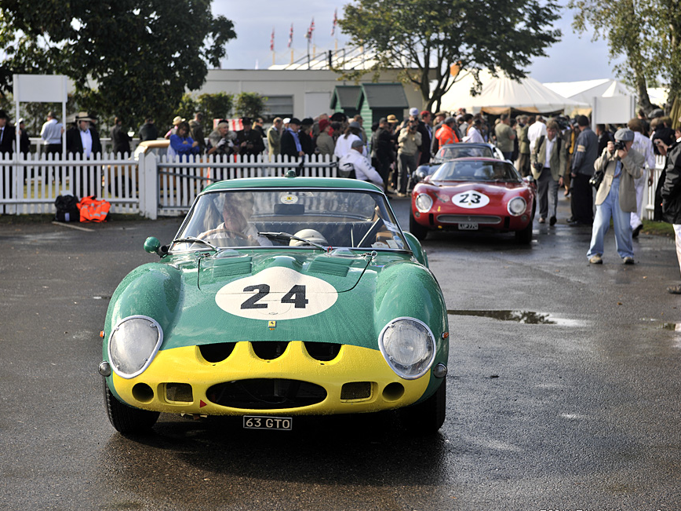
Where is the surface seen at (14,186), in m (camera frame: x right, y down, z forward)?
(-6.21, -1.31, 17.26)

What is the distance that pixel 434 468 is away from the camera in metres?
4.38

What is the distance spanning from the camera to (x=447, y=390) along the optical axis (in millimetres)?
5855

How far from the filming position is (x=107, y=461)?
174 inches

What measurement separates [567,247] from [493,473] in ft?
32.1

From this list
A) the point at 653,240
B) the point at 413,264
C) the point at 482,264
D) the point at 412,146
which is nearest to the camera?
the point at 413,264

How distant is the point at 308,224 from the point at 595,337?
2.92m

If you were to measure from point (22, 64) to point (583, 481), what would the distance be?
2501 cm

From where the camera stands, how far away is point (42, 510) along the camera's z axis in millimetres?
3806

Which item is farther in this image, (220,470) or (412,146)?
(412,146)

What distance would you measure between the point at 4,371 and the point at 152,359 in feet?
7.66

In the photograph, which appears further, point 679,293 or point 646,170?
point 646,170

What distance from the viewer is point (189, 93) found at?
53.3 meters

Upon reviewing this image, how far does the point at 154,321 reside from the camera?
451 centimetres

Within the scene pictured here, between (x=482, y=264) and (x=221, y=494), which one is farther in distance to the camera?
(x=482, y=264)

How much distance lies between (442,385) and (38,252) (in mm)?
9389

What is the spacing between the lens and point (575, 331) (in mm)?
7795

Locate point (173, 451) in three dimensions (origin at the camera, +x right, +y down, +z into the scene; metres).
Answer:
(-0.84, 0.99, 4.59)

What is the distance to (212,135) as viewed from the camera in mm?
21052

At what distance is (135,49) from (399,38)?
829 inches

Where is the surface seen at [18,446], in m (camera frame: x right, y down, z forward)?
(-1.66, 0.98, 4.67)

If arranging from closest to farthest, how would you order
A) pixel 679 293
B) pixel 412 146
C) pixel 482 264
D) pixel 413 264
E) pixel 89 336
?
1. pixel 413 264
2. pixel 89 336
3. pixel 679 293
4. pixel 482 264
5. pixel 412 146

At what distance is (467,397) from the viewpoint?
5.68 metres
